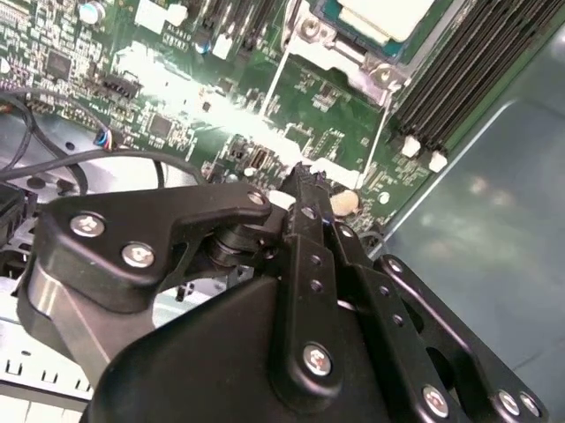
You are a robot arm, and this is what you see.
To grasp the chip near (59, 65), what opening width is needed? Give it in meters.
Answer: 0.012 m
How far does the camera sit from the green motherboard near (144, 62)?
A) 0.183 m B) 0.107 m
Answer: A)
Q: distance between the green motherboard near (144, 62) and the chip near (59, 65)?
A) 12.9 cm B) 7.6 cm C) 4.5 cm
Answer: C)
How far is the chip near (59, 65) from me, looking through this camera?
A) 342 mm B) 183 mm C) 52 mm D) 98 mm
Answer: B)
